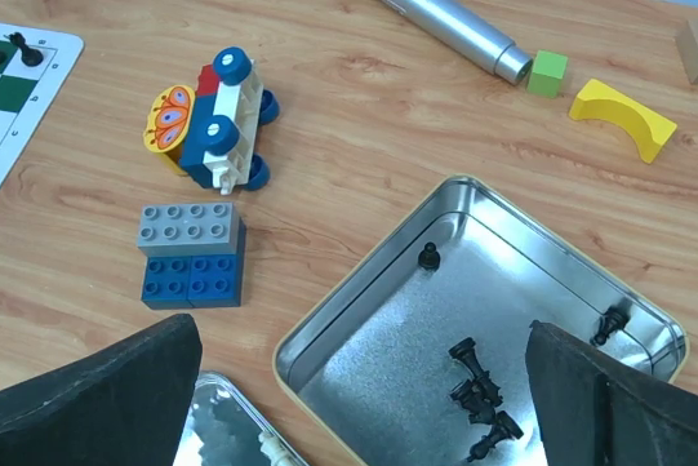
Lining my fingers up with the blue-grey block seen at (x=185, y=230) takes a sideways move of 0.13 m to the left.
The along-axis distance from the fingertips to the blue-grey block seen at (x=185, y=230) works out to 0.17 m.
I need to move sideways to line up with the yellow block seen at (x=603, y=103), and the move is 0.18 m to the right.
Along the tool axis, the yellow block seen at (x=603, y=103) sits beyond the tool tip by 0.29 m.
